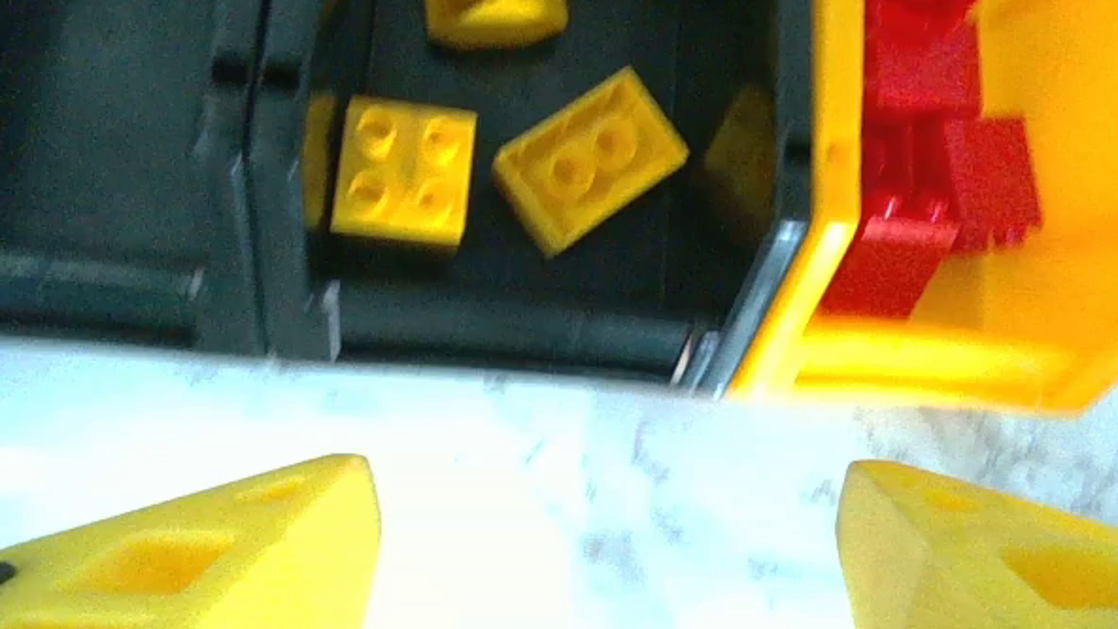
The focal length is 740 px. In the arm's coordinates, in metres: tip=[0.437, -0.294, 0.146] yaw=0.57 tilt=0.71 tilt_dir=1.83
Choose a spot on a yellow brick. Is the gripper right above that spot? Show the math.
Yellow brick: pixel (405, 155)
Spot straight below the gripper: (498, 432)
Error right in the picture ≈ -0.030 m
Error up in the picture ≈ 0.070 m
Picture right, in the arm's axes = (cos(yaw), sin(yaw)) = (cos(0.57), sin(0.57)) = (0.842, 0.540)
Picture up, in the arm's axes = (-sin(yaw), cos(yaw)) = (-0.540, 0.842)
Move = error right × picture right + error up × picture up = -0.030 × (0.842, 0.540) + 0.070 × (-0.540, 0.842) = (-0.063, 0.043) m
New position = tip + move = (0.437, -0.294) + (-0.063, 0.043) = (0.374, -0.251) m
Length of the move = √((-0.063)² + 0.043²) = 0.076 m
Lined up (within 0.02 m)? 0.076 ≥ 0.02, so no
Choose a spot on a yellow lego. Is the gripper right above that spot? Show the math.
Yellow lego: pixel (576, 167)
Spot straight below the gripper: (498, 432)
Error right in the picture ≈ 0.018 m
Error up in the picture ≈ 0.076 m
Picture right, in the arm's axes = (cos(yaw), sin(yaw)) = (cos(0.57), sin(0.57)) = (0.842, 0.540)
Picture up, in the arm's axes = (-sin(yaw), cos(yaw)) = (-0.540, 0.842)
Move = error right × picture right + error up × picture up = 0.018 × (0.842, 0.540) + 0.076 × (-0.540, 0.842) = (-0.026, 0.074) m
New position = tip + move = (0.437, -0.294) + (-0.026, 0.074) = (0.411, -0.220) m
Length of the move = √((-0.026)² + 0.074²) = 0.078 m
Lined up (within 0.02 m)? 0.078 ≥ 0.02, so no
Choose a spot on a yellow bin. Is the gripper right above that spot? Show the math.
Yellow bin: pixel (1092, 16)
Spot straight below the gripper: (498, 432)
Error right in the picture ≈ 0.177 m
Error up in the picture ≈ 0.130 m
Picture right, in the arm's axes = (cos(yaw), sin(yaw)) = (cos(0.57), sin(0.57)) = (0.842, 0.540)
Picture up, in the arm's axes = (-sin(yaw), cos(yaw)) = (-0.540, 0.842)
Move = error right × picture right + error up × picture up = 0.177 × (0.842, 0.540) + 0.130 × (-0.540, 0.842) = (0.079, 0.205) m
New position = tip + move = (0.437, -0.294) + (0.079, 0.205) = (0.516, -0.089) m
Length of the move = √(0.079² + 0.205²) = 0.220 m
Lined up (within 0.02 m)? 0.220 ≥ 0.02, so no
